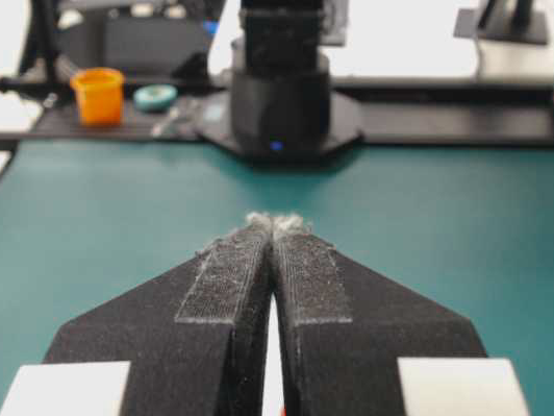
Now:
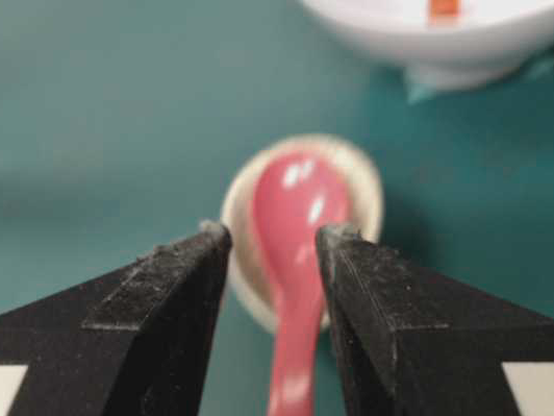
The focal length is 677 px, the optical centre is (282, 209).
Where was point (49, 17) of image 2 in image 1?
[10, 302]
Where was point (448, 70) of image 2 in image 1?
out of view
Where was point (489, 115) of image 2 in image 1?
out of view
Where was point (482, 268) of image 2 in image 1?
out of view
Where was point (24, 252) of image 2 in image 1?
out of view
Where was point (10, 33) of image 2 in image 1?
out of view
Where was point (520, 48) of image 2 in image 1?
out of view
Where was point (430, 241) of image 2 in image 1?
out of view
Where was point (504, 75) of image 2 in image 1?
out of view
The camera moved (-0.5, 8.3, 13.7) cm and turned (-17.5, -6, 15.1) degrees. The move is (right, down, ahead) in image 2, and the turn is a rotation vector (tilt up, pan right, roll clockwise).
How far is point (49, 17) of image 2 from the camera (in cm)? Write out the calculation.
In image 1: (10, 302)
Lens distortion: small
With the camera's turn undone = (10, 302) rotated by (17.5, 6, -15.1) degrees = (96, 152)
Shift in y = 152 - 17 = 135 px
Pixels from centre = 152 - 209 = -57 px
Depth = (focal length * move down - pixels from centre * move ahead) / shift = (677 * 8.3 - (-57) * 13.7) / 135 = (5619.1 - (-780.9)) / 135 = 6400 / 135 = 47.4 cm
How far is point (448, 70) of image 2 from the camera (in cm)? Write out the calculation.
In image 1: out of view, so can't triangulate
Depth: about 28.8 cm
